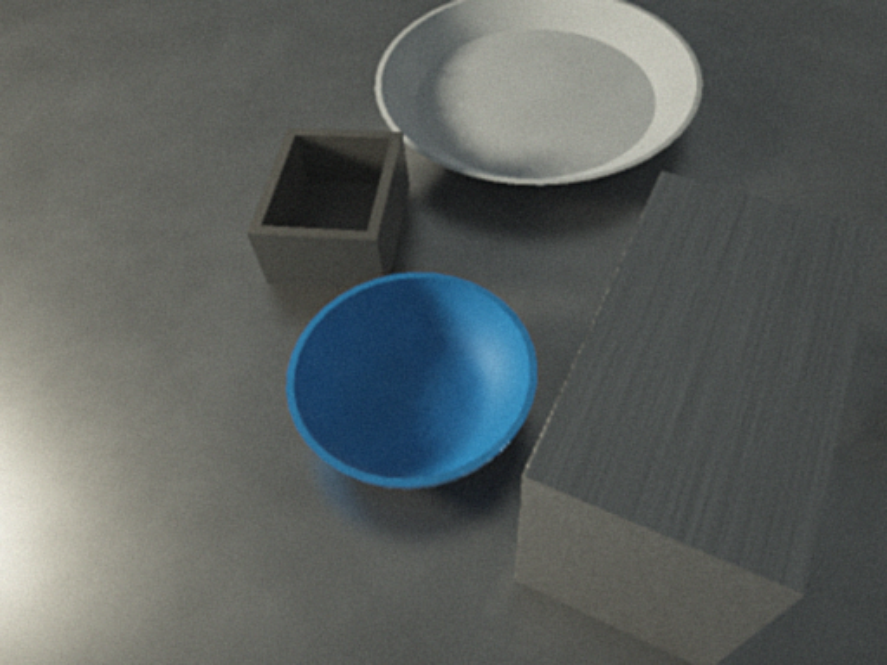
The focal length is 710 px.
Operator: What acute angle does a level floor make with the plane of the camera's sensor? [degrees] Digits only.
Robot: 36
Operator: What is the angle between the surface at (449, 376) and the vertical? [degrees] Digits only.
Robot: 90
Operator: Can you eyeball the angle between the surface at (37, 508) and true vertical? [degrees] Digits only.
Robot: 90
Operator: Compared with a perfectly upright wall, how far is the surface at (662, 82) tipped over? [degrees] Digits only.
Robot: 52
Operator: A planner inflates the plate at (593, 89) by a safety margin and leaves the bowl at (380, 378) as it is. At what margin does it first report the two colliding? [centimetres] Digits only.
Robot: 7
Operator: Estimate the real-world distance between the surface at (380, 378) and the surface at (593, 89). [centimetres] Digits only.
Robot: 23
